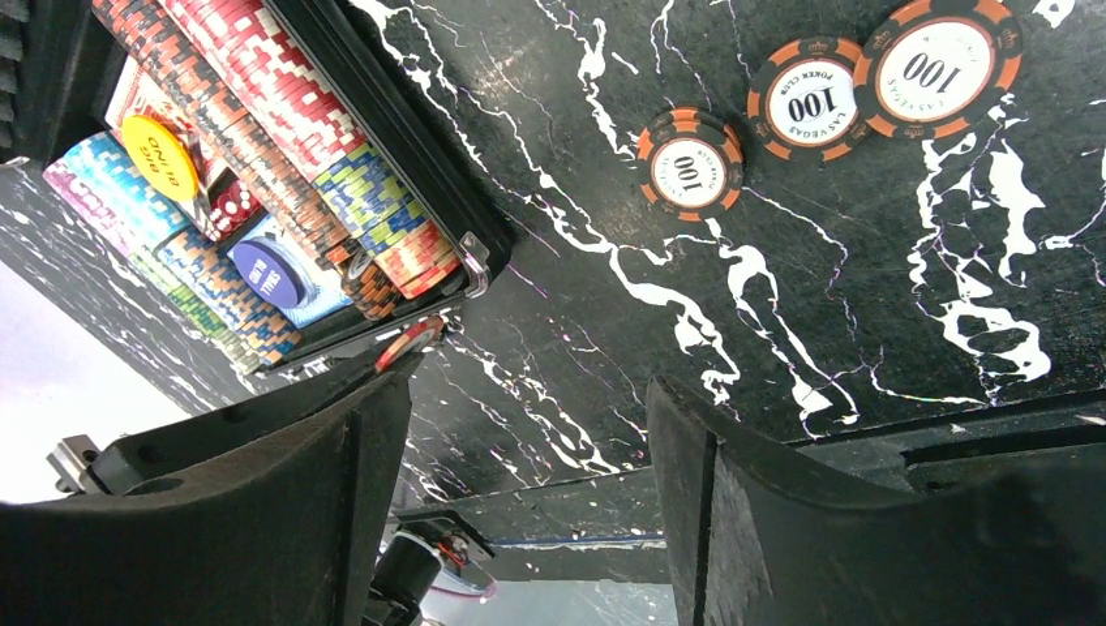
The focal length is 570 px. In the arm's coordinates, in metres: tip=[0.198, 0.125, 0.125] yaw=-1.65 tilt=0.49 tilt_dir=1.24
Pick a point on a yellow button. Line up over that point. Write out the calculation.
Yellow button: pixel (159, 155)
Where the gripper would land: (658, 194)
Error right in the picture: about -0.266 m
Error up in the picture: about -0.028 m, ignoring height (the point only appears above the landing spot because of the viewpoint)
Picture right, in the arm's axes = (cos(yaw), sin(yaw)) = (cos(-1.65), sin(-1.65)) = (-0.079, -0.997)
Picture up, in the arm's axes = (-sin(yaw), cos(yaw)) = (0.997, -0.079)
Move = error right * picture right + error up * picture up = -0.266 * (-0.079, -0.997) + (-0.028) * (0.997, -0.079) = (-0.007, 0.267) m
Goal = tip + move = (0.198, 0.125) + (-0.007, 0.267) = (0.191, 0.392) m
Distance to move = sqrt((-0.007)^2 + 0.267^2) = 0.267 m
Lined up before the move (within 0.02 m)? 0.267 >= 0.02, so no
